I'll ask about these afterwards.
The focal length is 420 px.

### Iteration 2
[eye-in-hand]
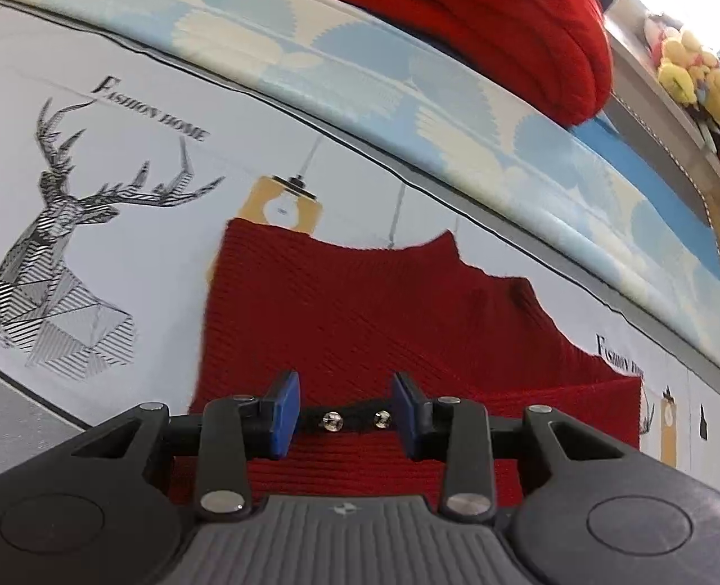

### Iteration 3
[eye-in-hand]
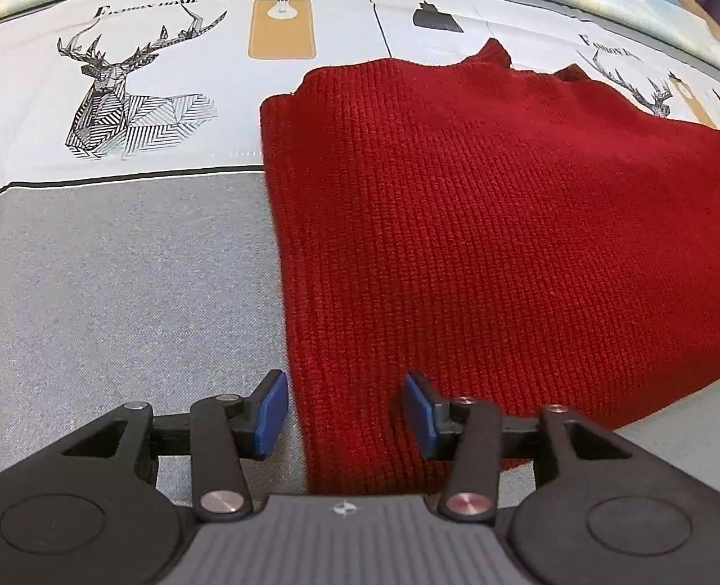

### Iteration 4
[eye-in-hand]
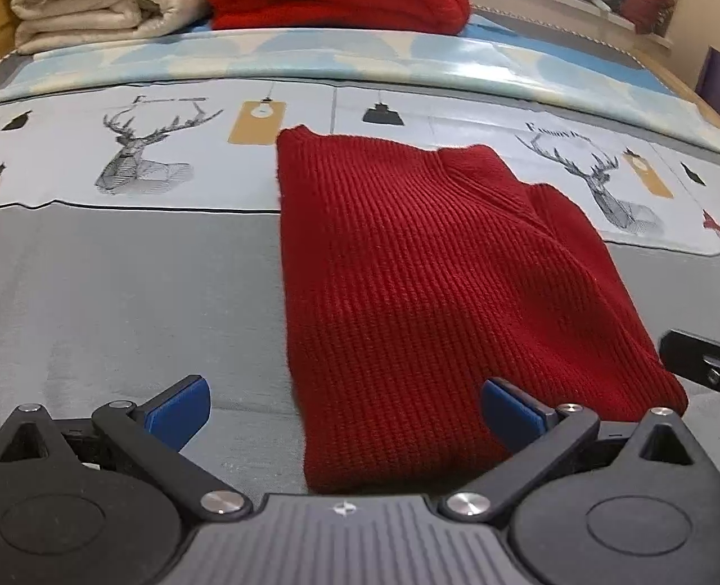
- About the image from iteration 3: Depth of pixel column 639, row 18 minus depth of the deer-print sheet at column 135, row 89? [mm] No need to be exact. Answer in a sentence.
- With the deer-print sheet at column 135, row 89 set to zero depth, pixel column 639, row 18 sits at 237mm.
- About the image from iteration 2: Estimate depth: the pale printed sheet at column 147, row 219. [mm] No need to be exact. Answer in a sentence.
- The range from the camera to the pale printed sheet at column 147, row 219 is 285mm.
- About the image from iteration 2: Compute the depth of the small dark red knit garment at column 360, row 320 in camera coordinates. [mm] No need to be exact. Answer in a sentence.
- The camera is separated from the small dark red knit garment at column 360, row 320 by 307mm.
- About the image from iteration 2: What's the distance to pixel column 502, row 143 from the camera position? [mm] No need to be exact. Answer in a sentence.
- The distance from the camera to pixel column 502, row 143 is 524mm.
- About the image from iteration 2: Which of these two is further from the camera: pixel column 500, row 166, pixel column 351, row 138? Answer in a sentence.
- As for pixel column 500, row 166 and pixel column 351, row 138, the farther away is pixel column 500, row 166.
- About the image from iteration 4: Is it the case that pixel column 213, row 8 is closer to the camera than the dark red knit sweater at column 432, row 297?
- no
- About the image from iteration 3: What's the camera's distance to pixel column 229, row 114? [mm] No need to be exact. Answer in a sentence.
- The camera is separated from pixel column 229, row 114 by 283mm.
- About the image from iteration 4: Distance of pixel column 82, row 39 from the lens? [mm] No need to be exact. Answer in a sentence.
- Pixel column 82, row 39 has a depth from the camera of 703mm.
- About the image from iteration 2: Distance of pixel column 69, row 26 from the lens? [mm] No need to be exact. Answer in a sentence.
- The depth of pixel column 69, row 26 is 307mm.
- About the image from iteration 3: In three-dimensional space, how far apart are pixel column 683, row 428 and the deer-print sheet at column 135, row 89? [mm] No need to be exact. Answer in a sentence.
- Measured in 3D, the distance from pixel column 683, row 428 to the deer-print sheet at column 135, row 89 is 516mm.
